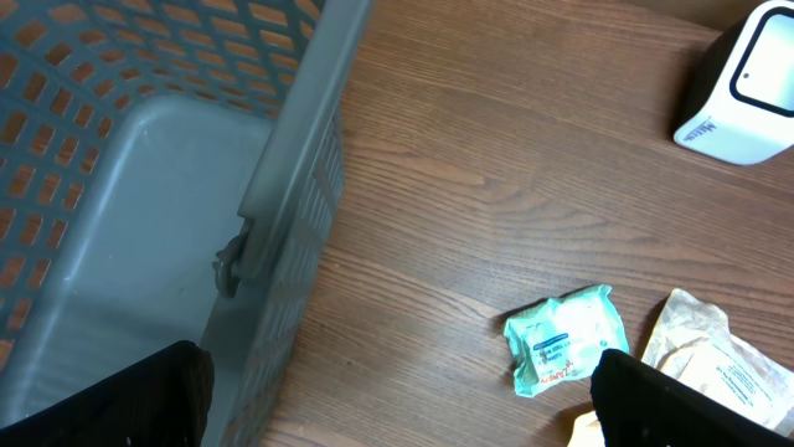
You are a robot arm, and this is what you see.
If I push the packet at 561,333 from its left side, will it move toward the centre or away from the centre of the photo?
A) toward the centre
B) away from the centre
B
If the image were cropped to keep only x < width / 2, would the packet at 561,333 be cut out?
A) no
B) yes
B
